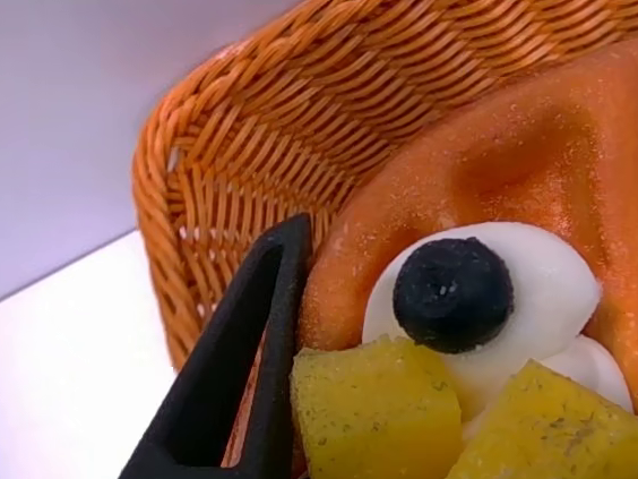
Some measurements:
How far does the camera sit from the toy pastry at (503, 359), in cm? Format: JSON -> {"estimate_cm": 9.6}
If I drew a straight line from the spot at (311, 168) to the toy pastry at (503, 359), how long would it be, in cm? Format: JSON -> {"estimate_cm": 20.8}
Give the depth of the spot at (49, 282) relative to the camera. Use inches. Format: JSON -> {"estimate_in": 16.9}
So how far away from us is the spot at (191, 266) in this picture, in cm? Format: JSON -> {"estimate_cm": 25.6}
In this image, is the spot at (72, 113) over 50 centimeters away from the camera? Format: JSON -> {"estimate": false}
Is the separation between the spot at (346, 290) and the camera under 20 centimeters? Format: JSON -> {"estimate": true}
